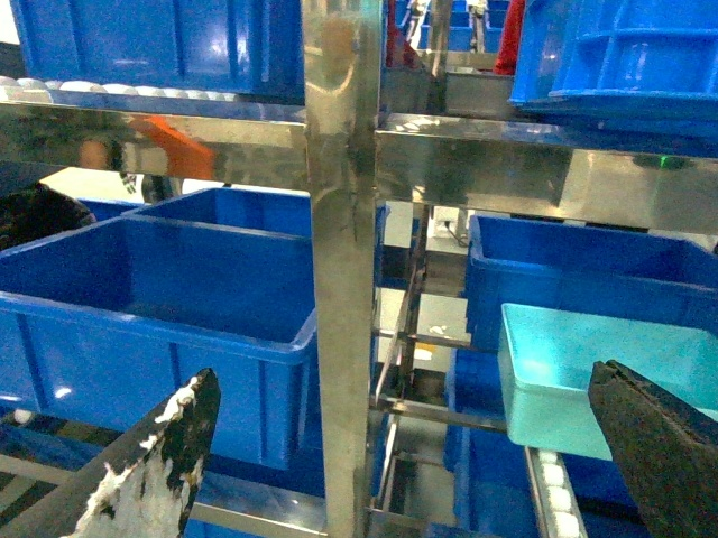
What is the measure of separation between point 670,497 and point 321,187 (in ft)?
0.696

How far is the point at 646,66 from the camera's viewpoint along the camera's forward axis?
0.197 meters

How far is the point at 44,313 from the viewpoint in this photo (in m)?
0.493

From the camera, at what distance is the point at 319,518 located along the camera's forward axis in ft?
1.583

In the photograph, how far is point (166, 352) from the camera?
477 mm

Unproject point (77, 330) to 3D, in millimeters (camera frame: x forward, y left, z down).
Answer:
(499, 317, 57)

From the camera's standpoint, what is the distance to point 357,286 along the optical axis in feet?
0.941

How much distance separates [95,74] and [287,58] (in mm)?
204

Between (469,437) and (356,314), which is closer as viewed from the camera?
(356,314)

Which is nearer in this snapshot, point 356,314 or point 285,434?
point 356,314

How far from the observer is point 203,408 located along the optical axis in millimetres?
88

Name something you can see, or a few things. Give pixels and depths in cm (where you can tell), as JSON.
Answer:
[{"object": "turquoise bin", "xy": [572, 376]}, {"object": "steel post", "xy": [342, 281], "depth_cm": 28.7}]

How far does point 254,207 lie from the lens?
1.152 meters

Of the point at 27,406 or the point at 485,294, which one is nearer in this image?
the point at 27,406

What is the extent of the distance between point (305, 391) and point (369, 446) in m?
0.125

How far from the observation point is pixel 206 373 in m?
0.091

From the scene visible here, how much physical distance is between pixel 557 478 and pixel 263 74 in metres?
0.586

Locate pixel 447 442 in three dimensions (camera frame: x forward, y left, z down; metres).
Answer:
(1.206, -0.209, 0.435)
